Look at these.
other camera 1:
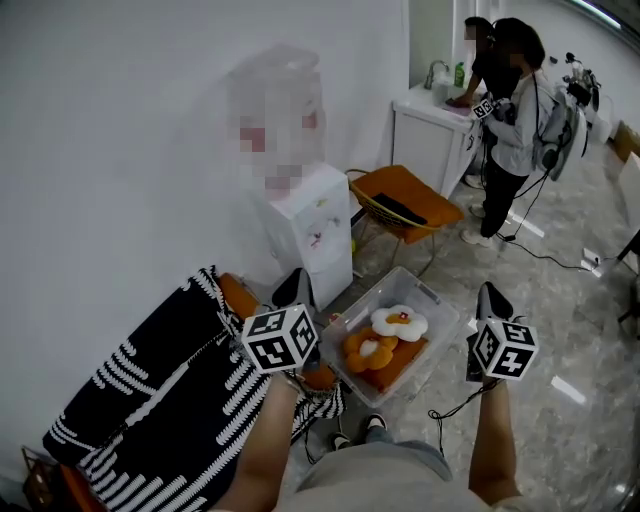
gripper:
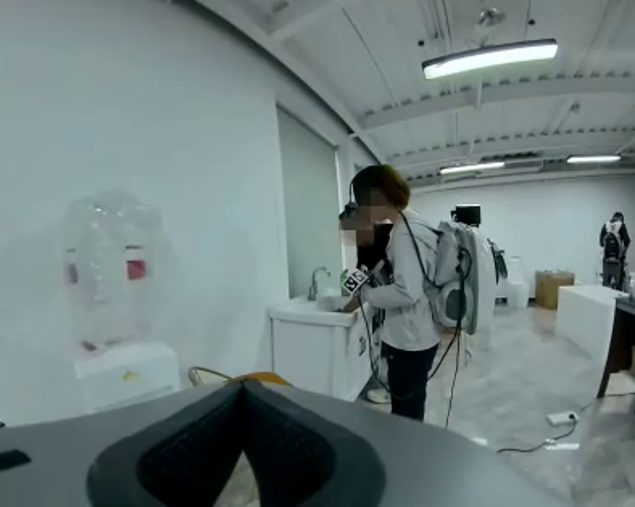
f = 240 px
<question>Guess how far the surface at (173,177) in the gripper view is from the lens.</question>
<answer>0.93 m</answer>
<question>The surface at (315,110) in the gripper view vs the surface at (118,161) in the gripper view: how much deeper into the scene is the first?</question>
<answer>1.64 m</answer>
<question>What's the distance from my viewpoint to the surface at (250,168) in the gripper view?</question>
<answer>1.40 m</answer>
